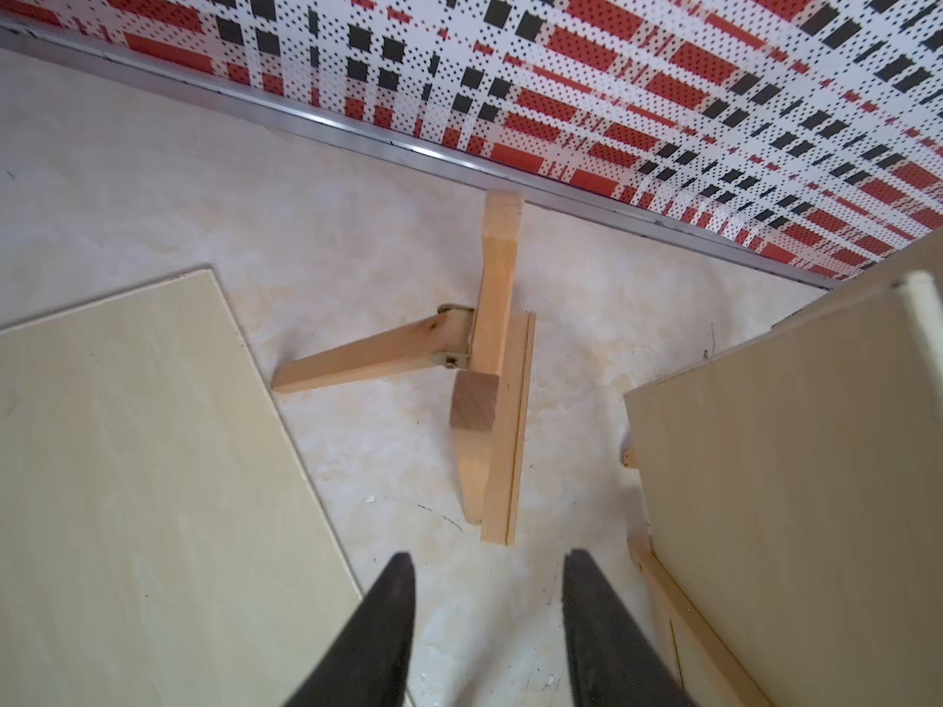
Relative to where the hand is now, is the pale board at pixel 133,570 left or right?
left

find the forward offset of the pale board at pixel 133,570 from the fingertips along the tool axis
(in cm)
11

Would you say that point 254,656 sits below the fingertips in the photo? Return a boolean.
true

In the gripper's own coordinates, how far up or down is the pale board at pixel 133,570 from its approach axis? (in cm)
16 down

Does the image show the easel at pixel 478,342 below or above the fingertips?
above

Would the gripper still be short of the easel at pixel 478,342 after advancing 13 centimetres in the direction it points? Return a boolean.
false

